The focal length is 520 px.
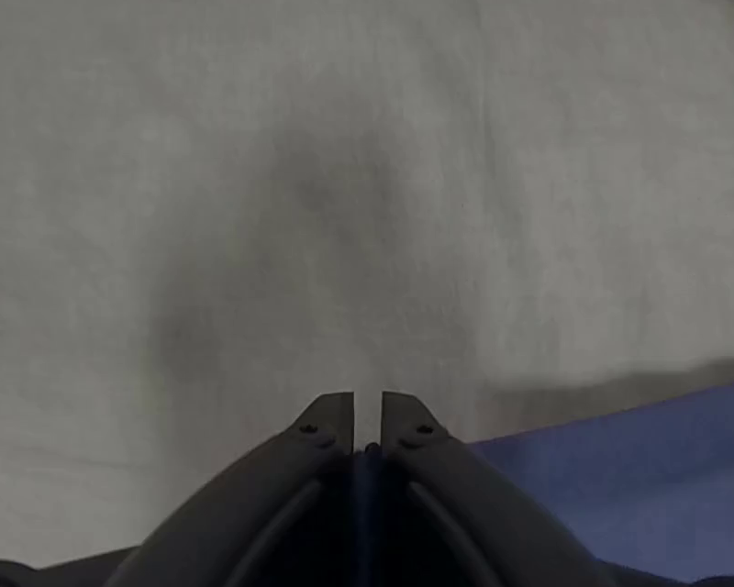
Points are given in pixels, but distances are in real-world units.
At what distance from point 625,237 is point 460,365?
0.255ft

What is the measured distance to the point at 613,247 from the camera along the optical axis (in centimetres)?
17.3

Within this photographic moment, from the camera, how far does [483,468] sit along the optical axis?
86 millimetres

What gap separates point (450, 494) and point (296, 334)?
0.094 m

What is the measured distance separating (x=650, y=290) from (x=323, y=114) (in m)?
0.138

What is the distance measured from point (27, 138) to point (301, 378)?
6.22 inches

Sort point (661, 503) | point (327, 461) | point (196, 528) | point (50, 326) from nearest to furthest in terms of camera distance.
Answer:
point (196, 528), point (327, 461), point (661, 503), point (50, 326)

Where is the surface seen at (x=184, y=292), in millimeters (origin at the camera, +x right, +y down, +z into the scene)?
(-61, 1, 168)

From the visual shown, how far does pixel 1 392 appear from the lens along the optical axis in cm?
15.6

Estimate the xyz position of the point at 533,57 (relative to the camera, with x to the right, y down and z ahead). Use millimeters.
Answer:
(73, -100, 201)

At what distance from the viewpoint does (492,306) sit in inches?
6.57

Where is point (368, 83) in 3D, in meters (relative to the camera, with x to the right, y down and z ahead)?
(0.000, -0.083, 0.195)

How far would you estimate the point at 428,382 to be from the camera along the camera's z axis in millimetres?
159

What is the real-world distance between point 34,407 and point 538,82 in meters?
0.230

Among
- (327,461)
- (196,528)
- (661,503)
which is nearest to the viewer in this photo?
(196,528)

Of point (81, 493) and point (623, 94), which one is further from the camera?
point (623, 94)

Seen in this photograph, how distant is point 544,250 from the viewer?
173mm

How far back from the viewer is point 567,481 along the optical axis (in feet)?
0.460

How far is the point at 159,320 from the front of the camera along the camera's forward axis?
0.165 m

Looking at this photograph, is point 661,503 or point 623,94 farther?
point 623,94

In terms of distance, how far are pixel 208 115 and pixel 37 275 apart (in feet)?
0.301

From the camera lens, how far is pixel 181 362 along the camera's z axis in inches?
6.33

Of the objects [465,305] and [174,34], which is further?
[174,34]
